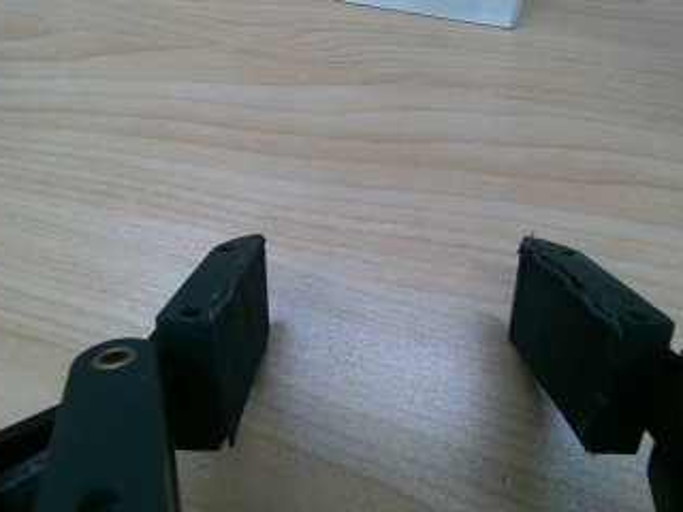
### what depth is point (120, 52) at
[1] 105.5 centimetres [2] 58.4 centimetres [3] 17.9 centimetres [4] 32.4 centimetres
[3]

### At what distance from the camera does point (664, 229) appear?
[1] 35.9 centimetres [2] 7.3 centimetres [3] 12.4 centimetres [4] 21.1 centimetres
[3]

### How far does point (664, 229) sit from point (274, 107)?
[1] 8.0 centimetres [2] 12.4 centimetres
[2]

